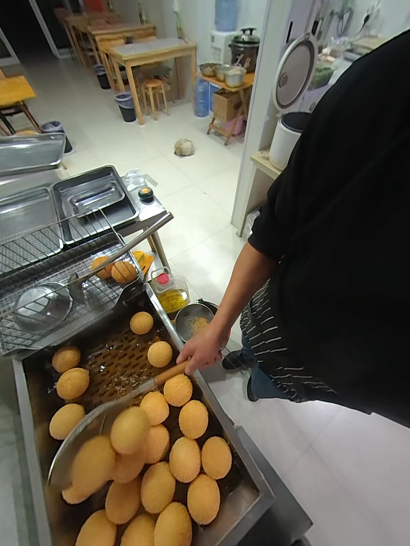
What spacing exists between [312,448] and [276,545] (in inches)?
27.83

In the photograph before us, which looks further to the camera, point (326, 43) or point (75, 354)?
point (326, 43)

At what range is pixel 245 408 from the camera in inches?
44.34

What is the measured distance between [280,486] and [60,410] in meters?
0.717

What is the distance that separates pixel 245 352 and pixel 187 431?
0.749 meters

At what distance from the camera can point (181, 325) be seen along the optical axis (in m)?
1.168

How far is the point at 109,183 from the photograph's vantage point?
965 millimetres

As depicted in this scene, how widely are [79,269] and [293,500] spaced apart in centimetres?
102.2

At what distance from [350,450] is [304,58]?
6.565 ft

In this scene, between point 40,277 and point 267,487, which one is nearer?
point 267,487

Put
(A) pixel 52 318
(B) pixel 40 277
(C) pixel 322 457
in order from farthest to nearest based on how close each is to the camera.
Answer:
(C) pixel 322 457 → (B) pixel 40 277 → (A) pixel 52 318

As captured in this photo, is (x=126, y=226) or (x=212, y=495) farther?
(x=126, y=226)

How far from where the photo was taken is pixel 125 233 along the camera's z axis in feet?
2.861

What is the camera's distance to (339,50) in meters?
1.575

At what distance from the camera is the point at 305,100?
3.486 ft

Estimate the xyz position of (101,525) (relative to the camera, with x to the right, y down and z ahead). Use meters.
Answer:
(-0.252, 0.612, 0.451)

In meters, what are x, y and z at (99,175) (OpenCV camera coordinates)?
(-0.576, -0.531, 1.021)

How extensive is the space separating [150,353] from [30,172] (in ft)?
3.940

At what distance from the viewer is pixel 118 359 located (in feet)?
2.221

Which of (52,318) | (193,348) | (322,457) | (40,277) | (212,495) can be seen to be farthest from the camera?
(322,457)

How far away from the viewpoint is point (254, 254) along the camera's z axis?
0.409m

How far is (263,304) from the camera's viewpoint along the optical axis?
49.2cm

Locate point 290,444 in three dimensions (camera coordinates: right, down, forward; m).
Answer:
(0.470, 0.942, 1.030)
